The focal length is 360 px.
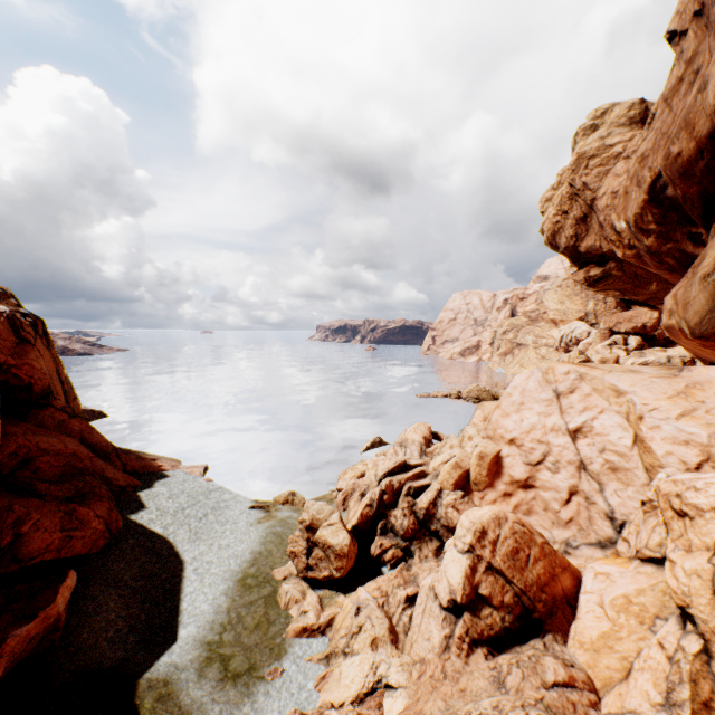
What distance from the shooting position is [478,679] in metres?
9.76

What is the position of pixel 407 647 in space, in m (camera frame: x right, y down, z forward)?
(1.68, 9.81, 12.10)

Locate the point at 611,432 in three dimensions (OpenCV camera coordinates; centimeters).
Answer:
(967, 287, 1360)

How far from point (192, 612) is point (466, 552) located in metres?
11.0

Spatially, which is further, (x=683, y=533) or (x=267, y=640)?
(x=267, y=640)

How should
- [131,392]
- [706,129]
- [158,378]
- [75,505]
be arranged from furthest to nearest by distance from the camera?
[158,378] → [131,392] → [75,505] → [706,129]

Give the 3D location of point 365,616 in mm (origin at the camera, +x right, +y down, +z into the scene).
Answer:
(303, 9348, 12922)

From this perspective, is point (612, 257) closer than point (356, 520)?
No

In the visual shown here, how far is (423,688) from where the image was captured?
10414 millimetres

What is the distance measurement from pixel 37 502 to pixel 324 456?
71.1 ft

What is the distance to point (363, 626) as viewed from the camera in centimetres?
1269

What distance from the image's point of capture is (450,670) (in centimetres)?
1019

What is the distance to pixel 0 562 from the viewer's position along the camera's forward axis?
13500 mm

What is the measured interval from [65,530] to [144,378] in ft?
236

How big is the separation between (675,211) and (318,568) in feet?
60.7

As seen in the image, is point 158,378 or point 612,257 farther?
point 158,378

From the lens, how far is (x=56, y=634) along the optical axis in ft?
35.2

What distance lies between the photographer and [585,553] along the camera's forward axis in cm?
1376

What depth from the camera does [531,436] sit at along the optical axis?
52.7 ft

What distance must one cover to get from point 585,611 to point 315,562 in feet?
34.3

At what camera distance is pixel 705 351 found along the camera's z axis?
9539 millimetres

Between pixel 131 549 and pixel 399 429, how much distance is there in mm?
30618

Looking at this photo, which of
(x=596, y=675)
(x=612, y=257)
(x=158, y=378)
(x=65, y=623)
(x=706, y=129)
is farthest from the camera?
(x=158, y=378)
